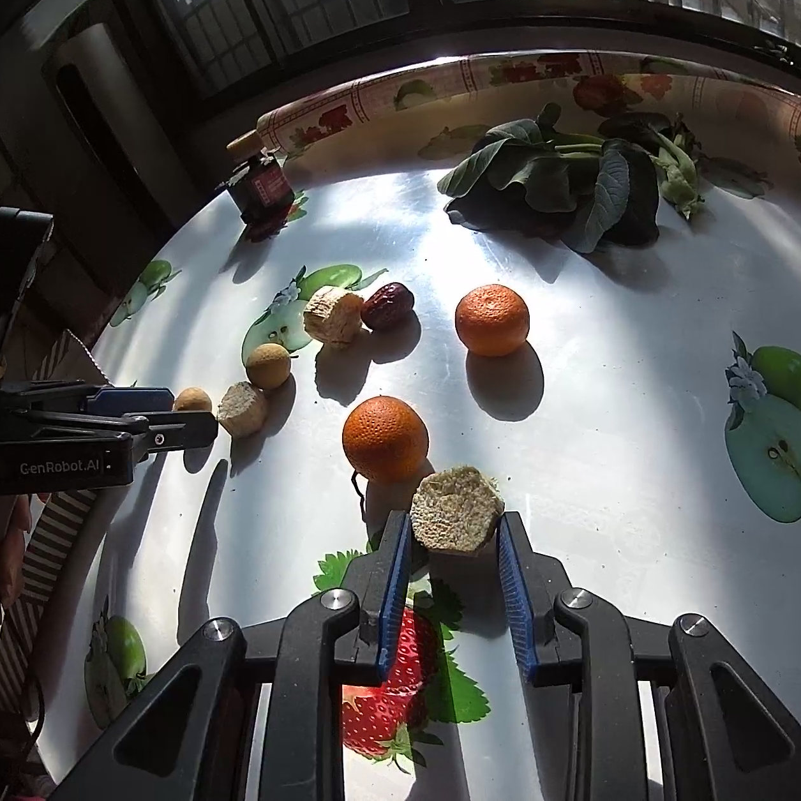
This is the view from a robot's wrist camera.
**Question:** At what distance from the camera does the small tan fruit at column 268, row 367 appear? No need to be exact. Use a full sentence.
**Answer:** The camera sees the small tan fruit at column 268, row 367 at a depth of 180 mm.

**Question:** open gripper how much for the tangerine at column 491, row 315? No need to be exact. Use a full sentence.
**Answer:** Width-wise, the tangerine at column 491, row 315 comes in at 30 mm.

**Question:** Report the depth value at the pale rough chunk at column 243, row 404. No need to be exact. Use a full sentence.
**Answer:** In this image, the depth of the pale rough chunk at column 243, row 404 is roughly 176 mm.

**Question:** How far does the beige chunk at column 456, row 505 lie from the point of view of this shot? No need to be exact. Use a full sentence.
**Answer:** The estimated depth of the beige chunk at column 456, row 505 from the camera is 119 mm.

**Question:** What does the beige chunk at column 456, row 505 measure across? No need to be exact. Use a full sentence.
**Answer:** Side to side, the width of the beige chunk at column 456, row 505 is about 27 mm.

